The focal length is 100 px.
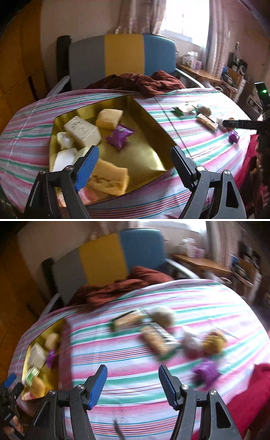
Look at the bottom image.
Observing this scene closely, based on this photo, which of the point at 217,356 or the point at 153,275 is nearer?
the point at 217,356

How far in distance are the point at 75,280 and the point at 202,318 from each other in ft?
3.438

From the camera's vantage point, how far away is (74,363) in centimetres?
25.6

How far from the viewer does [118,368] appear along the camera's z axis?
23.2 centimetres

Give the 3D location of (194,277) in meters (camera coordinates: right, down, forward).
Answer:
(0.381, -0.376, 0.471)

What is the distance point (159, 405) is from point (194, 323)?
9.69 inches

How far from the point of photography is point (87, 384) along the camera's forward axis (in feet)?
0.255

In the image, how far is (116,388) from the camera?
0.204m

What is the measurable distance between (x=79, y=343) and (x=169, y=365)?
26.8 centimetres

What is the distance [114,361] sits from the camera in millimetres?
245

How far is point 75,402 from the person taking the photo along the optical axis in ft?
0.176

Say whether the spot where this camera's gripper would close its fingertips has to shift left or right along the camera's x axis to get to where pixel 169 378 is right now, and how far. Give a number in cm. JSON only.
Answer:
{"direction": "right", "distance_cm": 3.2}

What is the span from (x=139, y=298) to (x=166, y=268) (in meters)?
0.674

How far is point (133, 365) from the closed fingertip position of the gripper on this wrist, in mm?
105

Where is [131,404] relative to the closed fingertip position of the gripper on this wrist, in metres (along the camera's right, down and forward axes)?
(-0.004, 0.096, 0.048)

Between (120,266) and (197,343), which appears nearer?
(197,343)

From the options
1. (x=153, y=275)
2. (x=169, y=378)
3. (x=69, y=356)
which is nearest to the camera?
(x=169, y=378)

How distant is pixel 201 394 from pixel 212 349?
17.1 centimetres

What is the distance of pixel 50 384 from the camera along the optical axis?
0.230 metres

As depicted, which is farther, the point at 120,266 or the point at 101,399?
the point at 120,266

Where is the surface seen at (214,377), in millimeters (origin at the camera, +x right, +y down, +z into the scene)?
(163, 77, 148)

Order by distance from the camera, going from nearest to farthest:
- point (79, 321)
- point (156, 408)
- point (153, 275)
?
point (156, 408)
point (79, 321)
point (153, 275)

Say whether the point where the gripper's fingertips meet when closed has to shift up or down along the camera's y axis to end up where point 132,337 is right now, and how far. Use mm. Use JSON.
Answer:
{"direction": "up", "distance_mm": 41}

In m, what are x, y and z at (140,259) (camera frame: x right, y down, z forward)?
(0.067, -0.680, 0.699)

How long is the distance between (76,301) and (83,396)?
49.4cm

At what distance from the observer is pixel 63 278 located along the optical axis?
732 millimetres

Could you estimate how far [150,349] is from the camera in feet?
0.817
